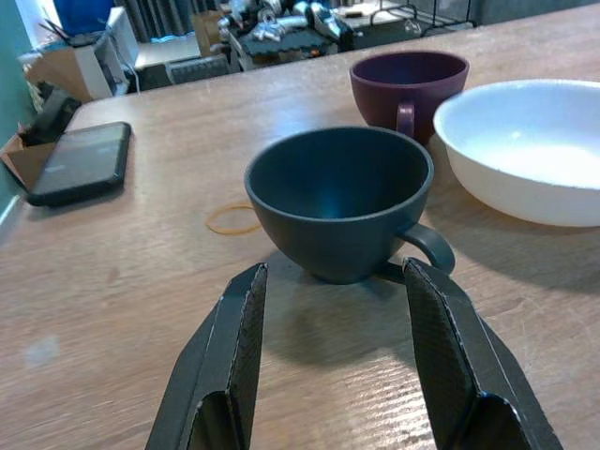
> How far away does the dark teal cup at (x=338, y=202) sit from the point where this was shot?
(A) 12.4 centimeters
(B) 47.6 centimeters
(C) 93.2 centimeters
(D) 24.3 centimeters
D
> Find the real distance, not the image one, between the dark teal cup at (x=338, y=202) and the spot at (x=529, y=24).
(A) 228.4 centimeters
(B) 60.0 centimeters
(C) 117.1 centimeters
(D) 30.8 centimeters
B
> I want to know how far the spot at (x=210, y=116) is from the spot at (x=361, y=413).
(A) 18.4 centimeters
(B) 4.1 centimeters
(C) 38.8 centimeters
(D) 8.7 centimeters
C
